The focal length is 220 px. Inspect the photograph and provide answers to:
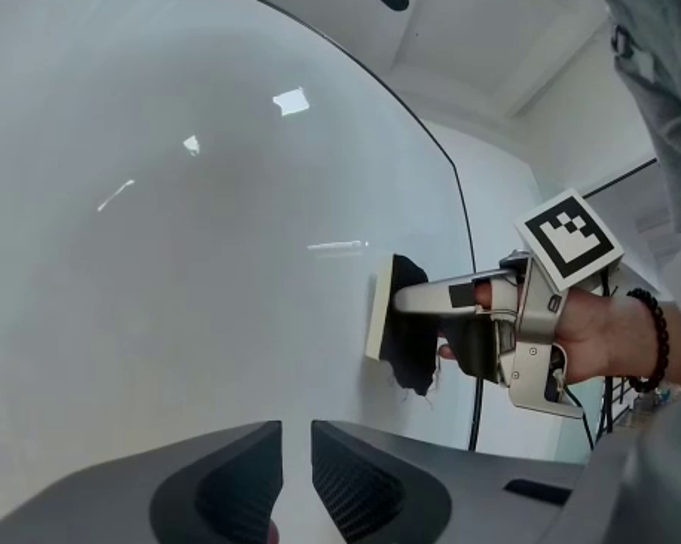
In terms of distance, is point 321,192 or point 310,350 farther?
point 321,192

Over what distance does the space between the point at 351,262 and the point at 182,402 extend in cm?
20.1

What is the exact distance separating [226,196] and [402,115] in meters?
0.516

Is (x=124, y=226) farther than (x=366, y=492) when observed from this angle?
Yes

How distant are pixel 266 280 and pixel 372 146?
289mm

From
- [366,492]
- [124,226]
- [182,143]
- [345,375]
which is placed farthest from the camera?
[345,375]

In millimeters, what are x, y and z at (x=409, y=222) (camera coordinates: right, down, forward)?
(113, -83, 371)

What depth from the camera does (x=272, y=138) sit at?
0.668 feet

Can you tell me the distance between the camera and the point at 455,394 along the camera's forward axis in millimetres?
423

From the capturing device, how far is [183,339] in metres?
0.114

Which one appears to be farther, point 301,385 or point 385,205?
point 385,205

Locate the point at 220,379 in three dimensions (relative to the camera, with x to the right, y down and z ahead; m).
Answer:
(-0.079, 0.071, 0.124)

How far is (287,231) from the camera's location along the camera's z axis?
192 millimetres

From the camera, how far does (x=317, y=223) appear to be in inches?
8.65

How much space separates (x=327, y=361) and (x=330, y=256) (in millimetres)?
102

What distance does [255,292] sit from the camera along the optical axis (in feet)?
0.518

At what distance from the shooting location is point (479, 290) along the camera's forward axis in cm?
17.5

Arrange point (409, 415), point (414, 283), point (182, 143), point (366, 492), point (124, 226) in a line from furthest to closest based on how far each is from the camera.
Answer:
1. point (409, 415)
2. point (414, 283)
3. point (182, 143)
4. point (124, 226)
5. point (366, 492)

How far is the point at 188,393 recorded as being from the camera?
0.107 metres

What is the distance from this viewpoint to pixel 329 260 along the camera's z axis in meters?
0.220

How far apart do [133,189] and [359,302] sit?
0.221m

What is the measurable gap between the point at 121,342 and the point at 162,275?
0.049 metres

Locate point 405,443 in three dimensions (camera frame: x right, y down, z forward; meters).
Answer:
(0.026, 0.062, 0.068)
